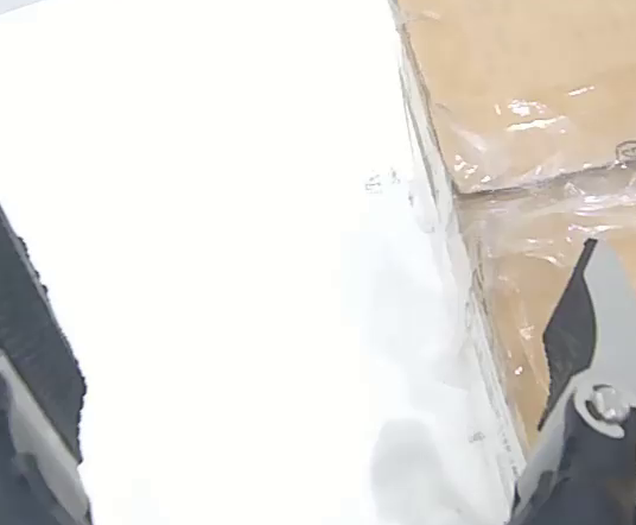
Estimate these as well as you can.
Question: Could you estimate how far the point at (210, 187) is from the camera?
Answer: ~408 mm

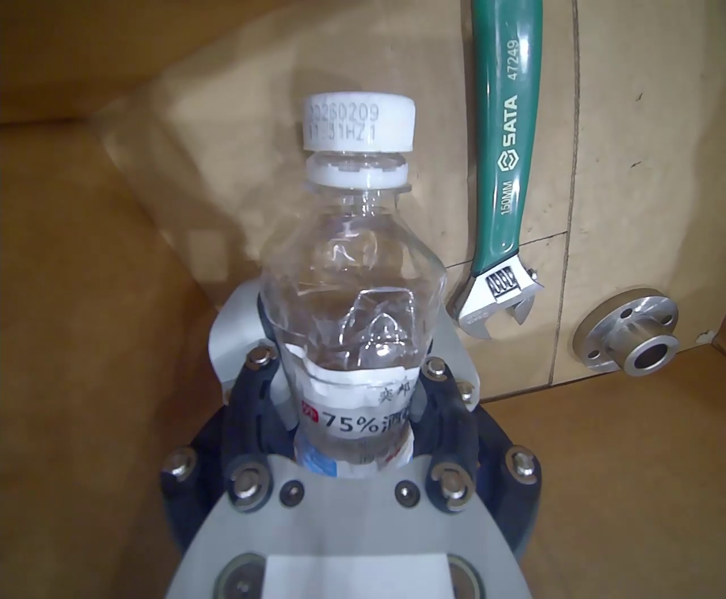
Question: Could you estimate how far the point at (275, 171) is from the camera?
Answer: ~106 mm

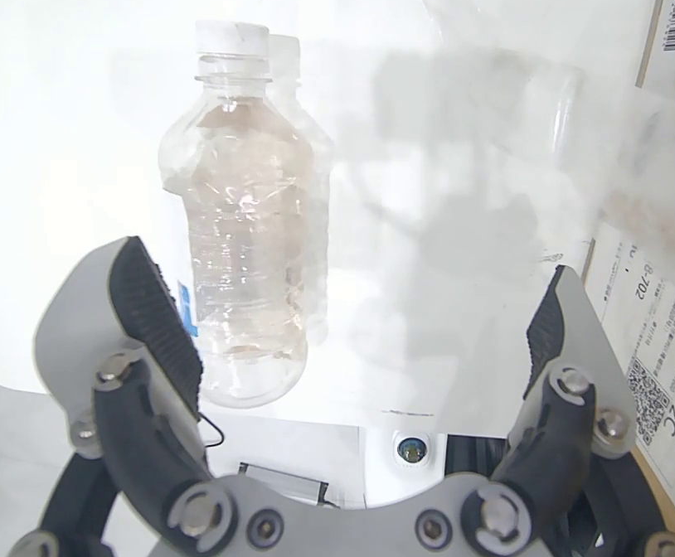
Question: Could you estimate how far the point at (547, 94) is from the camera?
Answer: ~180 mm

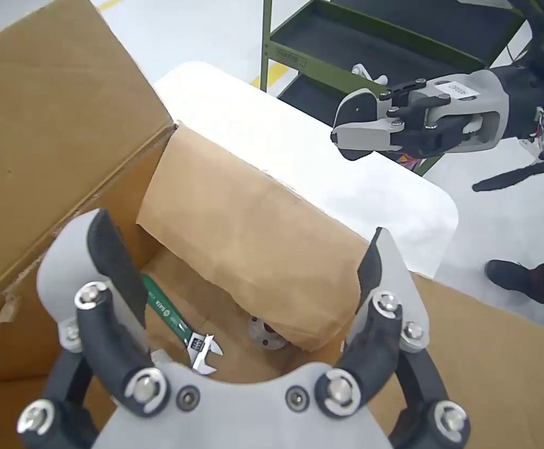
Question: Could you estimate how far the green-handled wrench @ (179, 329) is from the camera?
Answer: ~306 mm

